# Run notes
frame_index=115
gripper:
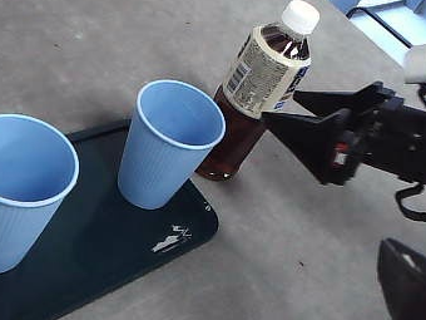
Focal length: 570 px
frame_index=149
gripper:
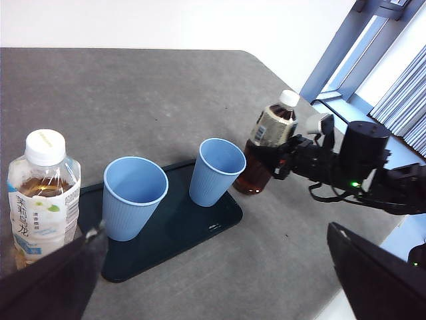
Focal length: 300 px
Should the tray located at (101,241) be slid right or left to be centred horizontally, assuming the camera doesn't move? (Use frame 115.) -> right
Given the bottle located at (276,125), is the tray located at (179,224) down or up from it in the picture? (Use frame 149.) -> down
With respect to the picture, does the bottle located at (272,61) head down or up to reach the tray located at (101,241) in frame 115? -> down
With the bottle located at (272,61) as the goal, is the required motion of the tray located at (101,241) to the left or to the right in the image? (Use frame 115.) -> right
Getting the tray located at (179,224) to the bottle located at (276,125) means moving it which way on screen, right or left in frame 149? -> right
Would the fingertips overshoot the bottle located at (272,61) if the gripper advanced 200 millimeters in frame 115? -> No.
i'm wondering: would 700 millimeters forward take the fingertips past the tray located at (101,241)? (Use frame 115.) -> Yes.
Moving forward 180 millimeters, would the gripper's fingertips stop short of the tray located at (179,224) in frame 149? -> Yes.
